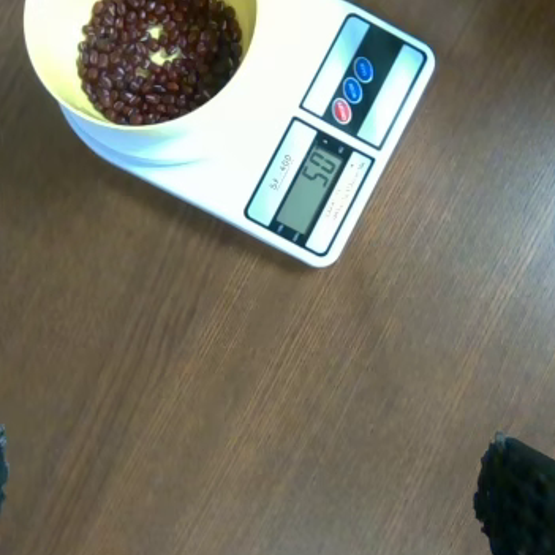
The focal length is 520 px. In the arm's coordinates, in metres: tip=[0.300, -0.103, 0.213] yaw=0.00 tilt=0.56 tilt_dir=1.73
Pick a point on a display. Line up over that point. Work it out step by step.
Display: at (310, 185)
Going straight down, the gripper lands at: (284, 369)
Offset right in the image ≈ 0.016 m
Offset up in the image ≈ 0.110 m
Image right, in the arm's axes = (cos(yaw), sin(yaw)) = (cos(0.00), sin(0.00)) = (1.000, 0.000)
Image up, in the arm's axes = (-sin(yaw), cos(yaw)) = (0.000, 1.000)
Move = offset right × image right + offset up × image up = 0.016 × (1.000, 0.000) + 0.110 × (0.000, 1.000) = (0.016, 0.110) m
Target = tip + move = (0.300, -0.103) + (0.016, 0.110) = (0.316, 0.007) m
Distance to move = √(0.016² + 0.110²) = 0.111 m
Lined up to begin with (within 0.02 m)? 0.111 ≥ 0.02, so no
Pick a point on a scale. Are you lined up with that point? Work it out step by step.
Scale: at (324, 89)
Going straight down, the gripper lands at: (284, 369)
Offset right in the image ≈ 0.024 m
Offset up in the image ≈ 0.168 m
Image right, in the arm's axes = (cos(yaw), sin(yaw)) = (cos(0.00), sin(0.00)) = (1.000, 0.000)
Image up, in the arm's axes = (-sin(yaw), cos(yaw)) = (0.000, 1.000)
Move = offset right × image right + offset up × image up = 0.024 × (1.000, 0.000) + 0.168 × (0.000, 1.000) = (0.024, 0.168) m
Target = tip + move = (0.300, -0.103) + (0.024, 0.168) = (0.324, 0.065) m
Distance to move = √(0.024² + 0.168²) = 0.170 m
Lined up (within 0.02 m)? 0.170 ≥ 0.02, so no
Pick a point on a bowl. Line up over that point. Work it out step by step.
Bowl: at (57, 30)
Going straight down, the gripper lands at: (284, 369)
Offset right in the image ≈ -0.118 m
Offset up in the image ≈ 0.180 m
Image right, in the arm's axes = (cos(yaw), sin(yaw)) = (cos(0.00), sin(0.00)) = (1.000, 0.000)
Image up, in the arm's axes = (-sin(yaw), cos(yaw)) = (0.000, 1.000)
Move = offset right × image right + offset up × image up = -0.118 × (1.000, 0.000) + 0.180 × (0.000, 1.000) = (-0.118, 0.180) m
Target = tip + move = (0.300, -0.103) + (-0.118, 0.180) = (0.182, 0.077) m
Distance to move = √((-0.118)² + 0.180²) = 0.215 m
Lined up to begin with (within 0.02 m)? 0.215 ≥ 0.02, so no
